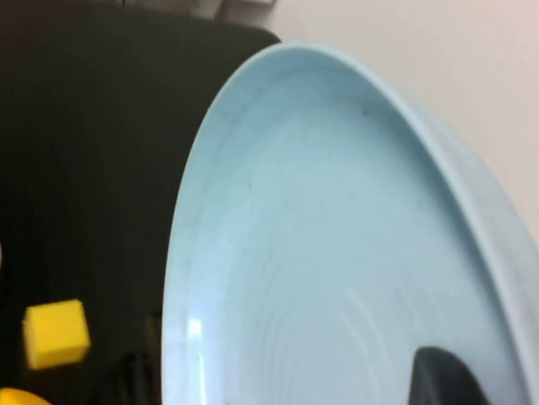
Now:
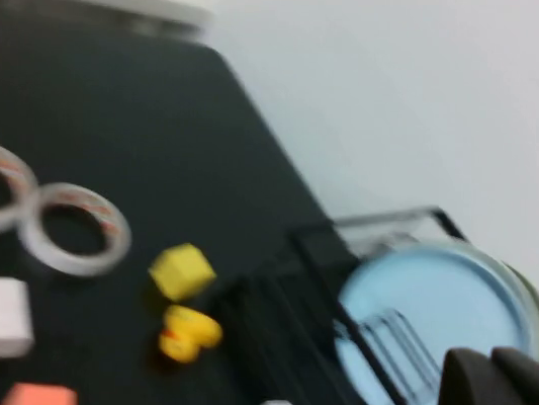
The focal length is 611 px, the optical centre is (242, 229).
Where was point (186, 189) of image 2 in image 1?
[132, 216]
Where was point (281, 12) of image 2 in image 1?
out of view
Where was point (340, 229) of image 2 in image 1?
hidden
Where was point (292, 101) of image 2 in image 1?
hidden
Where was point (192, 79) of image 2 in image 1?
[212, 72]
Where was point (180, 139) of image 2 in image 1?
[155, 148]
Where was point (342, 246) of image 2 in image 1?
hidden
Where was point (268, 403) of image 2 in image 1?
out of view
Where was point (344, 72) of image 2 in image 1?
[409, 77]
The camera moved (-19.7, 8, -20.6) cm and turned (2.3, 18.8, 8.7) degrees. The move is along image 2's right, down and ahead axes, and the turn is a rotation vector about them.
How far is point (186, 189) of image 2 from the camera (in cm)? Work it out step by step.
Same point in image 1: (132, 216)
Lens distortion: small
Corrected for the turn = (132, 216) rotated by (-2.3, -18.8, -8.7) degrees = (-95, 276)
Shift in x = -95 - 186 = -281 px
Pixels from centre = -95 - 242 = -337 px
Depth = (focal length * move right - pixels from centre * move ahead) / shift = (611 * (-19.7) - (-337) * (-20.6)) / (-281) = (-12036.7 - 6942.2) / (-281) = -18978.9 / (-281) = 67.5 cm
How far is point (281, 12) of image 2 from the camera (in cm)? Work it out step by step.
Same point in image 1: out of view, so can't triangulate
Estimated depth ~ 87.4 cm
